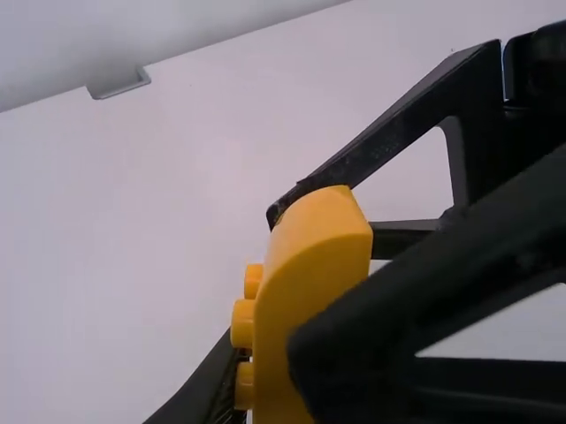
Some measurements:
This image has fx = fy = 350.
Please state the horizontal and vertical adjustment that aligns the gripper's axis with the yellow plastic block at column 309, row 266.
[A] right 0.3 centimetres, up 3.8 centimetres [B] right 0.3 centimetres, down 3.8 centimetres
A
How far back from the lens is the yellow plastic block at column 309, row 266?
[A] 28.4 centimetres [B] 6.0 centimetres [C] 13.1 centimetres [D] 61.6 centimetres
B
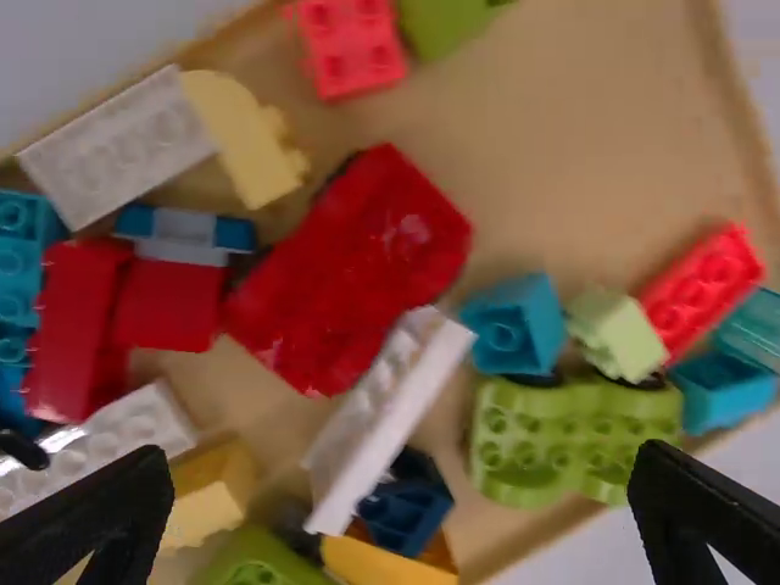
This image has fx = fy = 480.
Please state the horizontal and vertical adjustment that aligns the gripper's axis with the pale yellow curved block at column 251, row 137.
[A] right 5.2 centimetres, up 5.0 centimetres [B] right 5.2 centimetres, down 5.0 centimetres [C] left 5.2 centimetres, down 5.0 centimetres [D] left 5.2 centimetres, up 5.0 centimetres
D
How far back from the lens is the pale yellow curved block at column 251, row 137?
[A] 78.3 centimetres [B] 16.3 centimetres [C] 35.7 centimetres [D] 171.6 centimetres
B
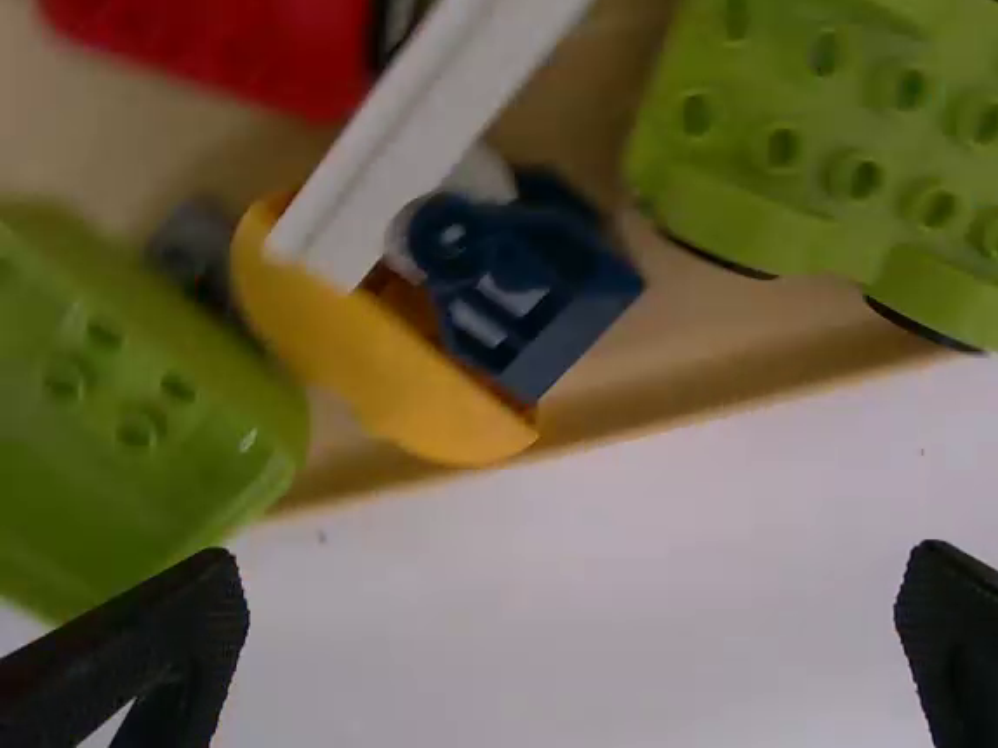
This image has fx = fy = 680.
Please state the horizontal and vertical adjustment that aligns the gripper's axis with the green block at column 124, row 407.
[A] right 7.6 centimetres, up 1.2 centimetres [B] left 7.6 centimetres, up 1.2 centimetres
B
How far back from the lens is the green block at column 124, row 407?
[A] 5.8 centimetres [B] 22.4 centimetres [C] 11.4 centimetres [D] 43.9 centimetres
C
